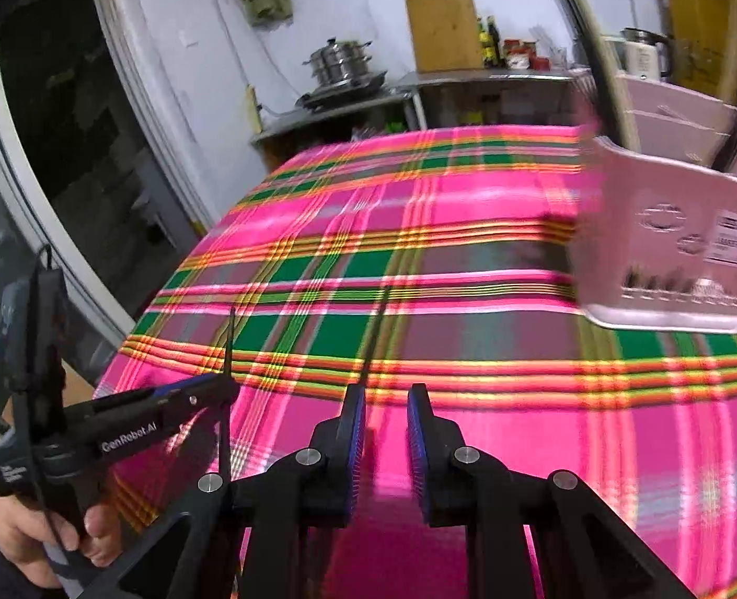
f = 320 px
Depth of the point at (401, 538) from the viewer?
Roughly 5 in.
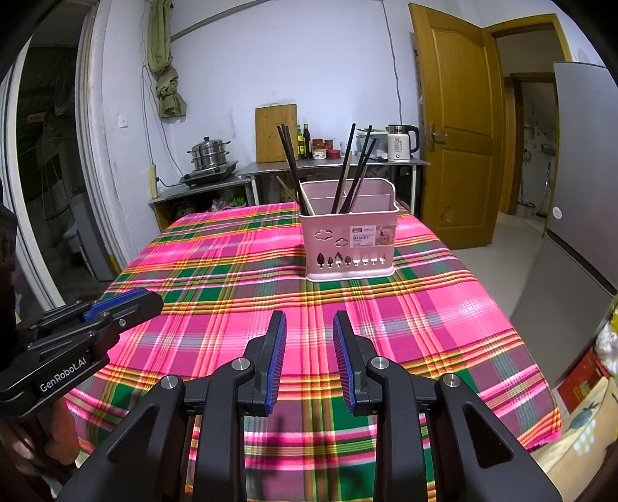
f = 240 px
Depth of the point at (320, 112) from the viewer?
Roughly 60 in.
